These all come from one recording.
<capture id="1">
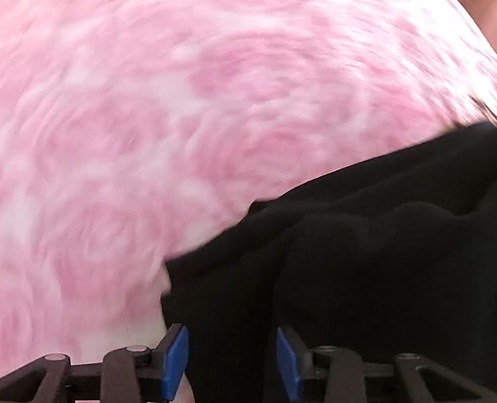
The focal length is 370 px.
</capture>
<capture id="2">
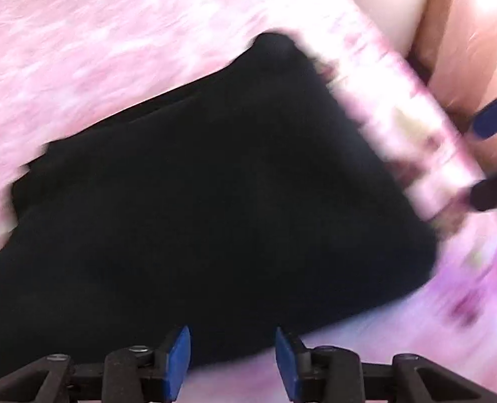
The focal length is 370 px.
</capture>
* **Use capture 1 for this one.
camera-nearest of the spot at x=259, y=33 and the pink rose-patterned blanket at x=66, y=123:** The pink rose-patterned blanket at x=66, y=123
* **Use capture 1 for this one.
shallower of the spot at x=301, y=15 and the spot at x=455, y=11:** The spot at x=301, y=15
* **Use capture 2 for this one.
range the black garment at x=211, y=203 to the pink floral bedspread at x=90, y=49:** 15.4 inches
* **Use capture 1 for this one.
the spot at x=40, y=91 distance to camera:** 11.8 inches
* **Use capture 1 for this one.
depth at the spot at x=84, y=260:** 9.7 inches
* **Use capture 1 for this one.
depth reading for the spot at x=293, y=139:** 11.9 inches
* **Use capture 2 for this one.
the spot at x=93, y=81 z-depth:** 17.7 inches
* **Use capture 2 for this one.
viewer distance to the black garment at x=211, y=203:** 10.8 inches
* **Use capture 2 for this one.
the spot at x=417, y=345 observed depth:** 9.1 inches
